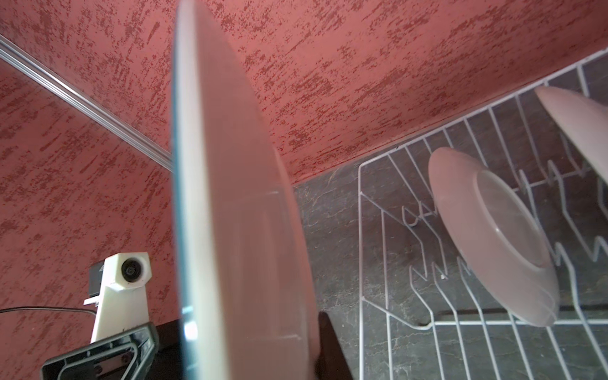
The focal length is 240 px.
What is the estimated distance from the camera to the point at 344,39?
0.417 meters

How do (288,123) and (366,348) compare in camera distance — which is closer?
(366,348)

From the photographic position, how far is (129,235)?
2.172 feet

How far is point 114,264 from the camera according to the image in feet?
0.705

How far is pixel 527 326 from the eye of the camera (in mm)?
258

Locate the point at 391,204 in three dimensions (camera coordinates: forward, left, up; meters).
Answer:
(0.459, -0.165, -0.025)

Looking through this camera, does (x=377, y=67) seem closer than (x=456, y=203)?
No

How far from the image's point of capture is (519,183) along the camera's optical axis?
0.329 meters

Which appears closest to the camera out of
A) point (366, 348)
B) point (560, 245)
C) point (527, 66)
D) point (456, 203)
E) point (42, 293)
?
point (456, 203)

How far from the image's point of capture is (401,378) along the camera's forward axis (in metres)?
0.307

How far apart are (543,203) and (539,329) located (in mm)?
138

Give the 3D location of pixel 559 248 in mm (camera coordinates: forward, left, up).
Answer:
(269, -279, -60)

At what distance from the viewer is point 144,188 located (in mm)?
723

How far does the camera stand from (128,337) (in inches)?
5.73

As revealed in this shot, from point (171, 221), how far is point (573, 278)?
86.3 cm

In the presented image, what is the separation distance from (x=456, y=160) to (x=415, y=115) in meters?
0.287

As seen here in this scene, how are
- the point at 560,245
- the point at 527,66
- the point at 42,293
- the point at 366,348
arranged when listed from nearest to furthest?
1. the point at 560,245
2. the point at 366,348
3. the point at 527,66
4. the point at 42,293

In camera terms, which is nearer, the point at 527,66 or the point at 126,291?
the point at 126,291

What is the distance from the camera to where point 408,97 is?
0.479 m

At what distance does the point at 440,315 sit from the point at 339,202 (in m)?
0.288

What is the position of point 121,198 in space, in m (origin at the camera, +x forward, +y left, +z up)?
(0.670, 0.521, -0.024)

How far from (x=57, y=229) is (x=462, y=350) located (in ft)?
2.710

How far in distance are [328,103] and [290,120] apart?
0.103m
